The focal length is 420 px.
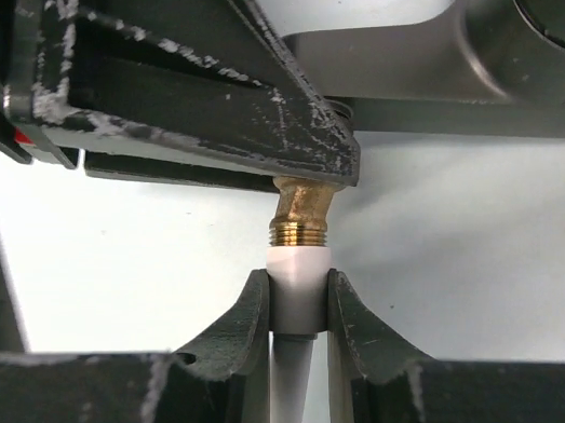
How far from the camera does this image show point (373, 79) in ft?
0.438

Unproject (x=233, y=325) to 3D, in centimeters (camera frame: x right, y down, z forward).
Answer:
(-1.1, 2.5, 9.3)

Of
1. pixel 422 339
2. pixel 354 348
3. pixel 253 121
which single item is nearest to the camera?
pixel 354 348

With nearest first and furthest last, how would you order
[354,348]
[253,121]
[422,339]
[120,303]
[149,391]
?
1. [149,391]
2. [354,348]
3. [253,121]
4. [422,339]
5. [120,303]

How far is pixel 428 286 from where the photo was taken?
16.7cm

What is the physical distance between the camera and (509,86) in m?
0.129

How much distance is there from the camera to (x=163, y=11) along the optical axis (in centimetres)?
10.7

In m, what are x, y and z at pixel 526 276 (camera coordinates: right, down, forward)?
(0.098, 0.026, 0.162)

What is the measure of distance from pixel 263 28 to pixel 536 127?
0.099 metres

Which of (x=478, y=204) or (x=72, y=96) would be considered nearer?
(x=72, y=96)

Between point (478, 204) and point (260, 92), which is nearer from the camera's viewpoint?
point (260, 92)

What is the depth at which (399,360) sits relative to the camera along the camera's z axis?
0.073 meters

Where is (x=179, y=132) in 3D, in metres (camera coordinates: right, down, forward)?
(-0.024, -0.019, 0.103)

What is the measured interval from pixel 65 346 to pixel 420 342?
0.152 metres

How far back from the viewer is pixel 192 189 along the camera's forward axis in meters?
0.192

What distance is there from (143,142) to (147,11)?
34 mm

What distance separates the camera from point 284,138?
11.8 centimetres

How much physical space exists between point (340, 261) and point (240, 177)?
5.7 cm

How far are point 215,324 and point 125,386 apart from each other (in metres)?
0.062

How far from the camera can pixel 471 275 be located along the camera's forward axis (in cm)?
16.6

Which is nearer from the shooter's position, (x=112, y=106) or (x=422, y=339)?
(x=112, y=106)

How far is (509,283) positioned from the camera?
163 millimetres

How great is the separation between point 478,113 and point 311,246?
0.071 meters
